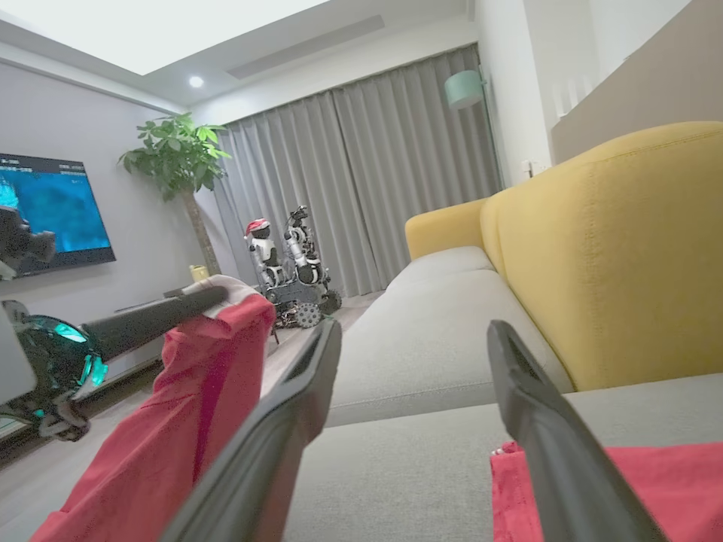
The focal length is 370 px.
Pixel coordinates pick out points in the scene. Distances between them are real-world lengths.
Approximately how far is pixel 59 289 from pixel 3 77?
1.335 meters

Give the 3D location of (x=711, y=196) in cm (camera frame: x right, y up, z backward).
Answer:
(46.5, 10.2, -44.1)

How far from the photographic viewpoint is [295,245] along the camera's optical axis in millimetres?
3146

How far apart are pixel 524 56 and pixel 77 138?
299.6cm

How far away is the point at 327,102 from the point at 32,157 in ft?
7.730

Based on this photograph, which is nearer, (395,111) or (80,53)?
(80,53)

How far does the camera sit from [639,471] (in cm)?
22.9

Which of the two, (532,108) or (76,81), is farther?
(76,81)

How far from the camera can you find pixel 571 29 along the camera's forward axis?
1.585 metres

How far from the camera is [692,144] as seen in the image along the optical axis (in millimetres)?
457

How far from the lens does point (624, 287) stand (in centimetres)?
48.8

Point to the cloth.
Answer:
[205,406]

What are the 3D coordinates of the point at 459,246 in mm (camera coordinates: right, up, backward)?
(759, 188, -2819)

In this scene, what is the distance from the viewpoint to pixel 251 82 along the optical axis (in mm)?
3966

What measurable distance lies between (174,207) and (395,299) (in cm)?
293.8

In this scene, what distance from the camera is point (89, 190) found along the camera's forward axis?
284.5cm

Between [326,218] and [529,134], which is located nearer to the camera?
[529,134]

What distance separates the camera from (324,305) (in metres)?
3.301
